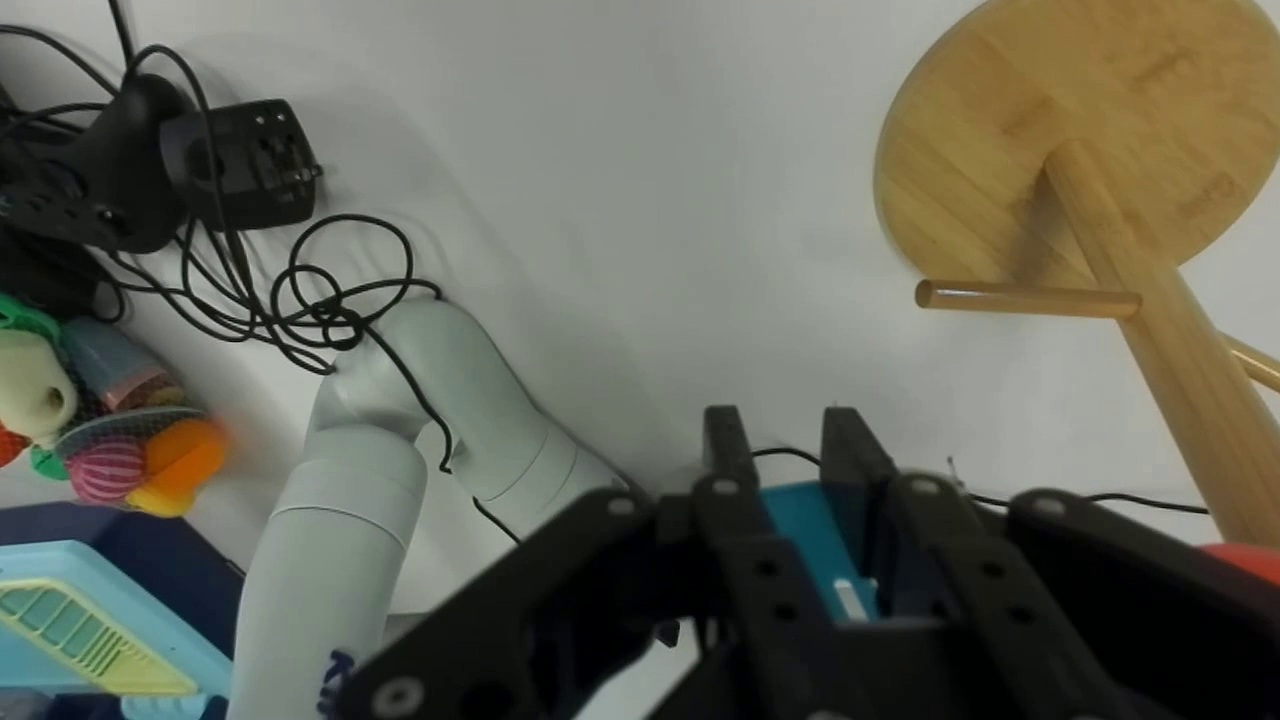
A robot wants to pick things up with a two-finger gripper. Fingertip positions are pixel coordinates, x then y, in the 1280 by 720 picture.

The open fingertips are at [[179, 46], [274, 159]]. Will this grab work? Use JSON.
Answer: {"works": false, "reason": "finger_hits_object"}

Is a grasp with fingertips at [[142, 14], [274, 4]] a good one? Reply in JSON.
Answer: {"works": false, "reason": "misses"}

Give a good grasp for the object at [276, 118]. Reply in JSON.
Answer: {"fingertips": [[212, 219], [305, 149]]}

